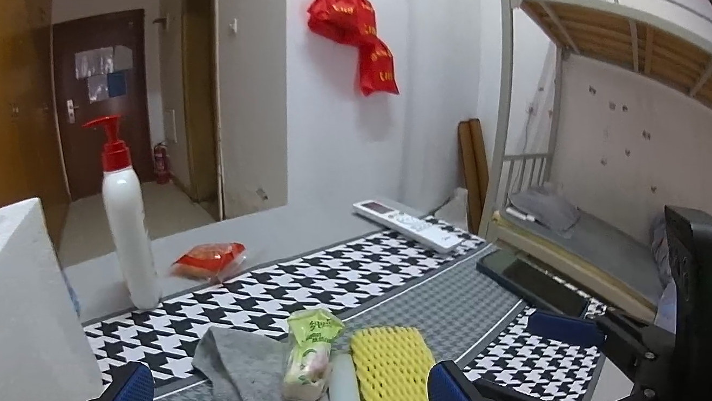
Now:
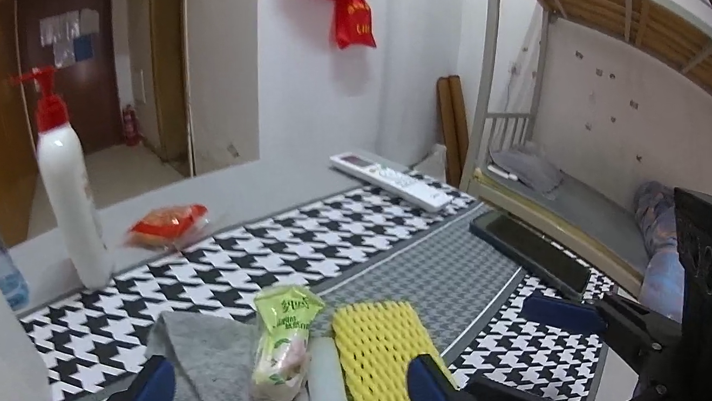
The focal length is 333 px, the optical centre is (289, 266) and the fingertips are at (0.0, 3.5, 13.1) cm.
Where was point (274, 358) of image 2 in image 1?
[303, 364]
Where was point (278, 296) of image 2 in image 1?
[307, 318]
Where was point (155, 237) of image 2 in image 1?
[199, 269]
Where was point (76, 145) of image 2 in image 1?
[137, 185]
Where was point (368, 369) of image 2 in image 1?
[379, 379]
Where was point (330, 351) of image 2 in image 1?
[348, 364]
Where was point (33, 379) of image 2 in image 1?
[92, 378]
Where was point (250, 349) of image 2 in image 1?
[282, 360]
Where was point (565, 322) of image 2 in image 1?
[566, 336]
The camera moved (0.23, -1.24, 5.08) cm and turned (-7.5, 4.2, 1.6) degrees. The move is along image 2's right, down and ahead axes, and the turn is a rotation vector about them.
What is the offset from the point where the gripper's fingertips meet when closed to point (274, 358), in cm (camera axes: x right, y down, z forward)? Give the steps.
Same point in image 1: (303, 364)
Lens distortion: small
With the camera's turn undone = (303, 364) rotated by (7.5, -4.2, -1.6) degrees = (281, 318)
Shift in y = 318 − 358 = -40 px
Pixels from centre = 318 − 266 = 52 px
Depth = (focal length × move down − pixels from centre × move ahead) / shift = (333 × (-1.24) − 52 × 5.08) / (-40) = (-412.92 − 264.16) / (-40) = -677.08 / (-40) = 16.9 cm
Right of the camera = (x − centre x) × depth / focal length = (274 − 289) × 16.9 / 333 = -0.8 cm
Down from the camera = (y − centre y) × depth / focal length = (358 − 266) × 16.9 / 333 = 4.7 cm
Offset = (right, down, depth) − fingertips = (-0.8, 4.7, 16.9) − (0.0, 3.5, 13.1) = (-0.8, 1.2, 3.8) cm
Between the fingers? no
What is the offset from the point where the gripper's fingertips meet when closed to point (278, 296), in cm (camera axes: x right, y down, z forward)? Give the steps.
Same point in image 1: (307, 318)
Lens distortion: small
With the camera's turn undone = (307, 318) rotated by (7.5, -4.2, -1.6) degrees = (283, 274)
Shift in y = 274 − 296 = -22 px
Pixels from centre = 274 − 266 = 8 px
Depth = (focal length × move down − pixels from centre × move ahead) / shift = (333 × (-1.24) − 8 × 5.08) / (-22) = (-412.92 − 40.64) / (-22) = -453.56 / (-22) = 20.6 cm
Right of the camera = (x − centre x) × depth / focal length = (278 − 289) × 20.6 / 333 = -0.7 cm
Down from the camera = (y − centre y) × depth / focal length = (296 − 266) × 20.6 / 333 = 1.9 cm
Offset = (right, down, depth) − fingertips = (-0.7, 1.9, 20.6) − (0.0, 3.5, 13.1) = (-0.7, -1.6, 7.5) cm
Between the fingers? no
